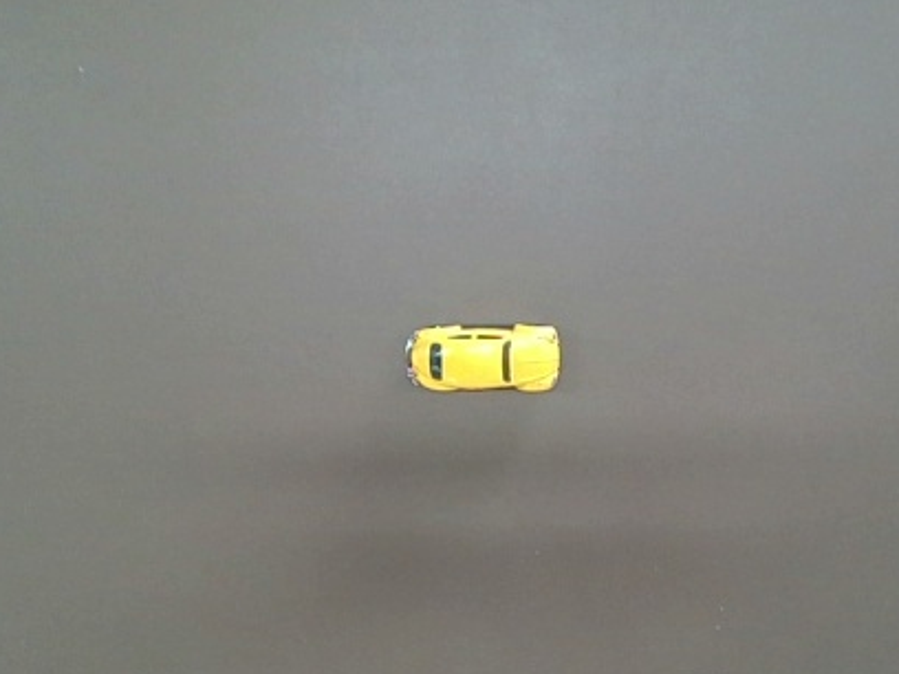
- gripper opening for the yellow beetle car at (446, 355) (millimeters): 46
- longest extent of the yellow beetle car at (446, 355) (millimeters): 109
